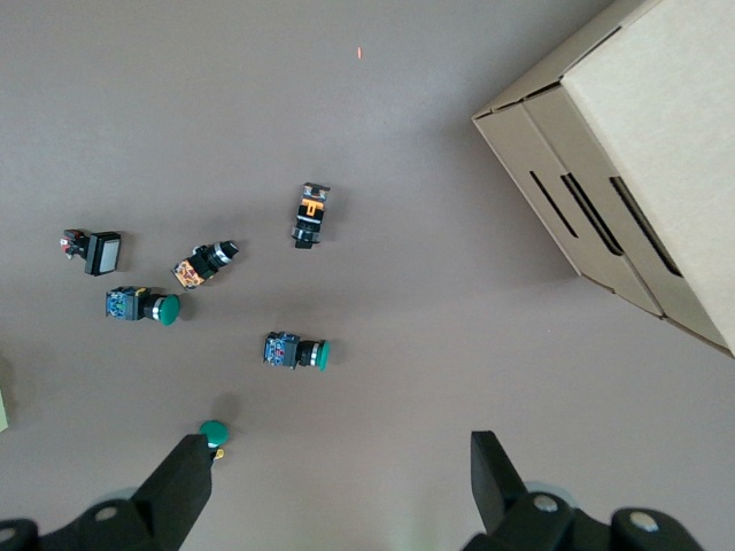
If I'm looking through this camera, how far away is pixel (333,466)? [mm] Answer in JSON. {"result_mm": 630}
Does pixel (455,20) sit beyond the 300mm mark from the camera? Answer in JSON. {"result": true}
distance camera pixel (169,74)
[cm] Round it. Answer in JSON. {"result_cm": 50}
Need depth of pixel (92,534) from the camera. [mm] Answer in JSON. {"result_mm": 96}
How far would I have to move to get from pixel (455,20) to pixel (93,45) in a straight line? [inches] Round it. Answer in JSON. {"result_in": 16}
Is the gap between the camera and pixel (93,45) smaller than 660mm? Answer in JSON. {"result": true}
